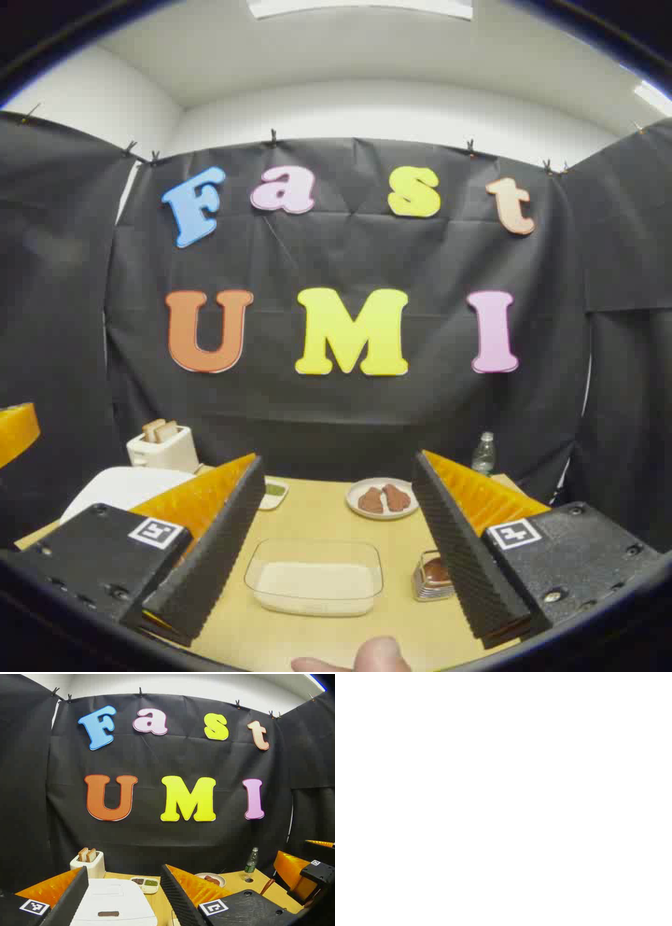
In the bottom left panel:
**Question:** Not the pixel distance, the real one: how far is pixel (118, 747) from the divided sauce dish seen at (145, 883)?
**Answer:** ~869 mm

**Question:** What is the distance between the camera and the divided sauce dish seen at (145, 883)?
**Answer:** ~662 mm

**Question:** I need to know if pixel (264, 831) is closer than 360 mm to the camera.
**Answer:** no

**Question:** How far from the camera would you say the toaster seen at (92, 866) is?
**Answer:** ~545 mm

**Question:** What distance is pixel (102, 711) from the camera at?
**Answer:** ~857 mm

